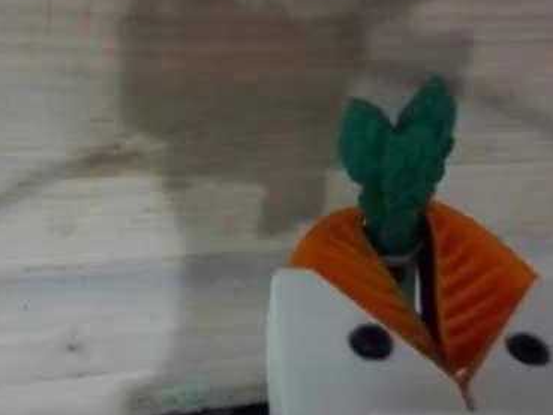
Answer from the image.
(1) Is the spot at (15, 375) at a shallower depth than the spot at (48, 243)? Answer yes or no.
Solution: No
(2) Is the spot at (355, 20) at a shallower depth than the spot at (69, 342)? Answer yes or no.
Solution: Yes
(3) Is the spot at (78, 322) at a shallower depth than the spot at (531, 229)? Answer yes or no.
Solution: Yes
